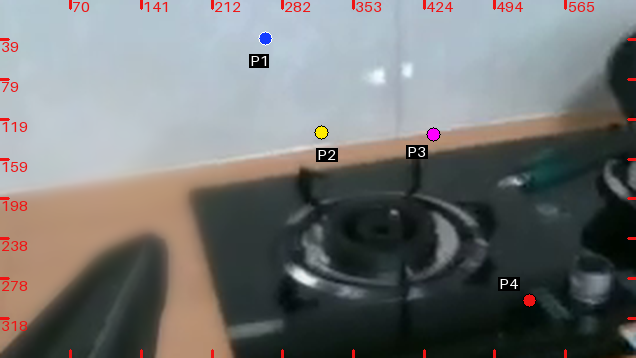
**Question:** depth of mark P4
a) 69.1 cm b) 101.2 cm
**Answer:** a

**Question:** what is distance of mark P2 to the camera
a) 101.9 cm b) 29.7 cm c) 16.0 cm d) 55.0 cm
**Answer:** a

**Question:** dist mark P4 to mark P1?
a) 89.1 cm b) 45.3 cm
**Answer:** b

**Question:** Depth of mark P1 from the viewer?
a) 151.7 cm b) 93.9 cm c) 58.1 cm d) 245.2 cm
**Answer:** b

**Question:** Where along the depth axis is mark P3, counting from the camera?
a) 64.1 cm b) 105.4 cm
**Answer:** b

